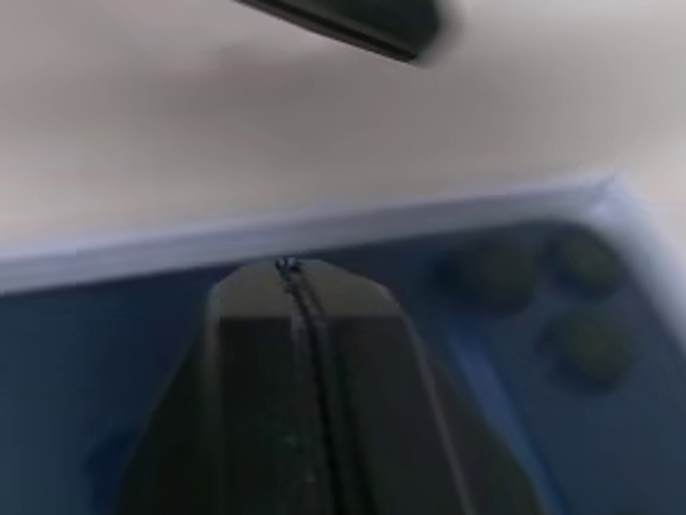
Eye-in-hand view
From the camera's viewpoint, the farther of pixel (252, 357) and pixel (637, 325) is pixel (637, 325).
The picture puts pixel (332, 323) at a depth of 0.08 metres.
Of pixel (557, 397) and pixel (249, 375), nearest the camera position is pixel (249, 375).
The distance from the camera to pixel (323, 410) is 0.07 metres.
